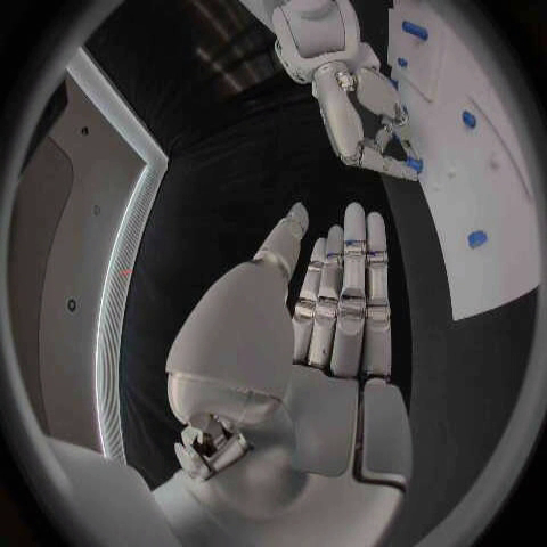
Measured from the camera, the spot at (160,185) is 1183 mm away.
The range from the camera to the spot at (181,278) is 771 mm.
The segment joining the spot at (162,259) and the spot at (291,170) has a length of 924 mm.
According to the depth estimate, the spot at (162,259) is 859 mm from the camera.
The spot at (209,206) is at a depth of 887 mm.
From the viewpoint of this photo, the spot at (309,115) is 954 mm away.
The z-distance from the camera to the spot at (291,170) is 801 mm.
